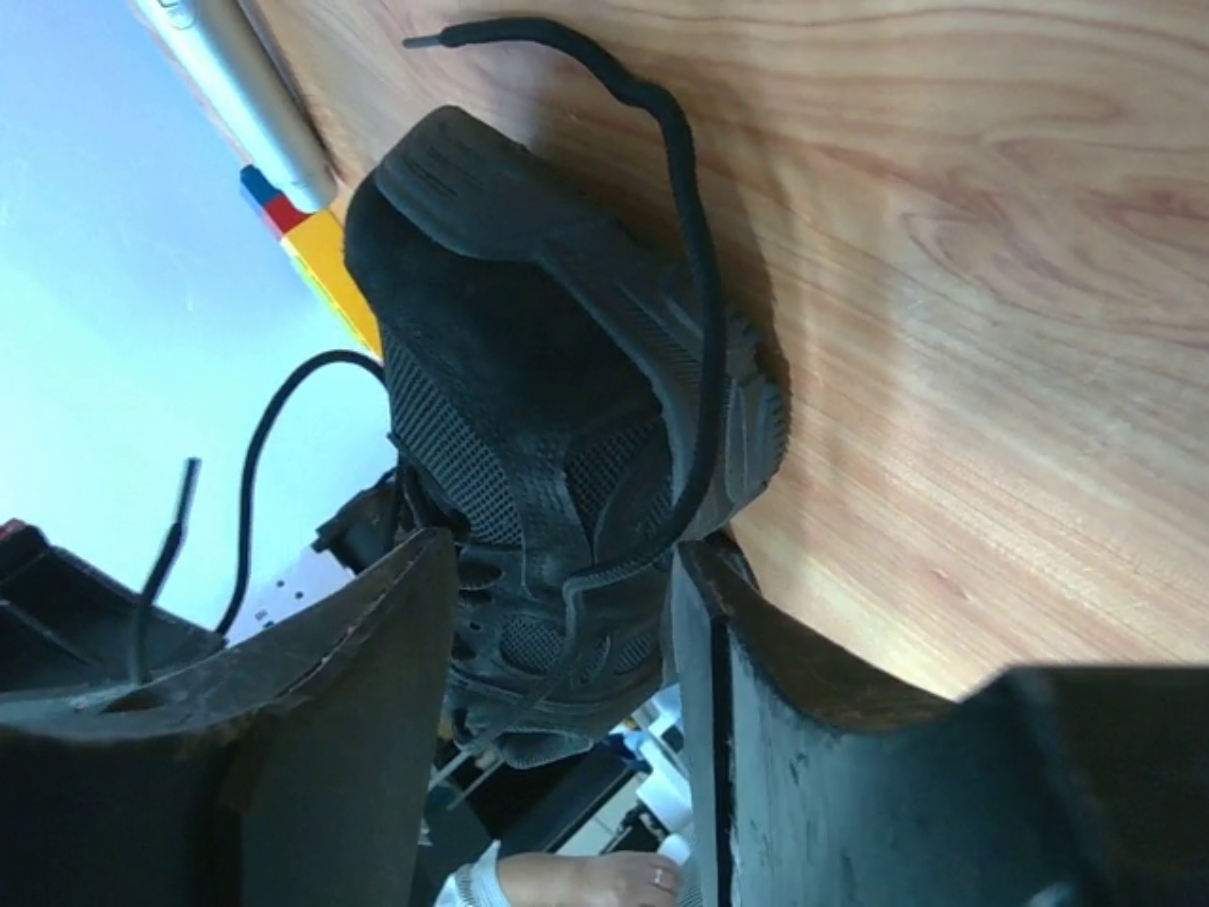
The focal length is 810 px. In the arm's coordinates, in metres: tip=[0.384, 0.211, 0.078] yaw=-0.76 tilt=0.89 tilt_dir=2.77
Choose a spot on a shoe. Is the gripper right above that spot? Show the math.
Shoe: at (539, 316)
Spot straight below the gripper: (721, 411)
Error right in the picture ≈ -0.026 m
Error up in the picture ≈ 0.026 m
Picture right, in the arm's axes = (cos(yaw), sin(yaw)) = (cos(-0.76), sin(-0.76)) = (0.725, -0.689)
Picture up, in the arm's axes = (-sin(yaw), cos(yaw)) = (0.689, 0.725)
Move = error right × picture right + error up × picture up = -0.026 × (0.725, -0.689) + 0.026 × (0.689, 0.725) = (-0.001, 0.037) m
Goal = tip + move = (0.384, 0.211) + (-0.001, 0.037) = (0.383, 0.248) m
Length of the move = √((-0.001)² + 0.037²) = 0.037 m
Lined up (within 0.02 m)? 0.037 ≥ 0.02, so no
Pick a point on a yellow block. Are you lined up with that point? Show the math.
Yellow block: at (316, 240)
Spot straight below the gripper: (721, 411)
Error right in the picture ≈ -0.316 m
Error up in the picture ≈ -0.263 m, ignoring height (the point only appears above the landing spot because of the viewpoint)
Picture right, in the arm's axes = (cos(yaw), sin(yaw)) = (cos(-0.76), sin(-0.76)) = (0.725, -0.689)
Picture up, in the arm's axes = (-sin(yaw), cos(yaw)) = (0.689, 0.725)
Move = error right × picture right + error up × picture up = -0.316 × (0.725, -0.689) + (-0.263) × (0.689, 0.725) = (-0.410, 0.027) m
Goal = tip + move = (0.384, 0.211) + (-0.410, 0.027) = (-0.026, 0.238) m
Length of the move = √((-0.410)² + 0.027²) = 0.411 m
Lined up (within 0.02 m)? 0.411 ≥ 0.02, so no
